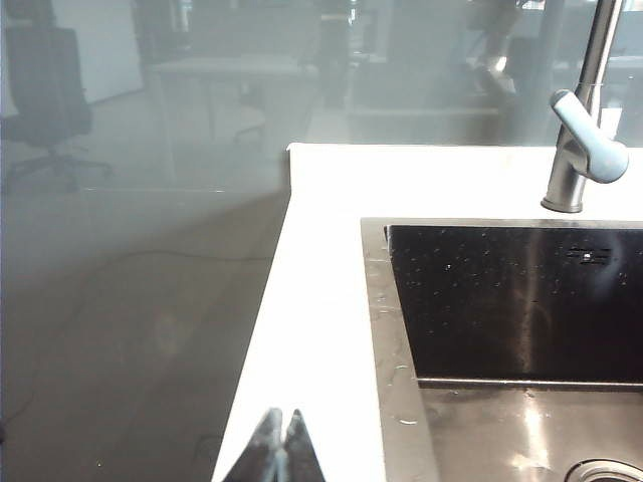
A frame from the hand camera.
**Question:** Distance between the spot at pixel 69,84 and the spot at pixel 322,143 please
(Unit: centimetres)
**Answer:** 32.3 centimetres

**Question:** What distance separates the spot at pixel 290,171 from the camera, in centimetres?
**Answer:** 60.2 centimetres

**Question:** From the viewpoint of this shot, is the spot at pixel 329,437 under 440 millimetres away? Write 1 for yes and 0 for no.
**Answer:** 1

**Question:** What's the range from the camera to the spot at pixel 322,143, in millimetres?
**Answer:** 604 millimetres

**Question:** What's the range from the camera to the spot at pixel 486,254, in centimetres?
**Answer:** 49.5 centimetres

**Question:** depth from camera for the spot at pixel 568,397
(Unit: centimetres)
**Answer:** 54.2 centimetres

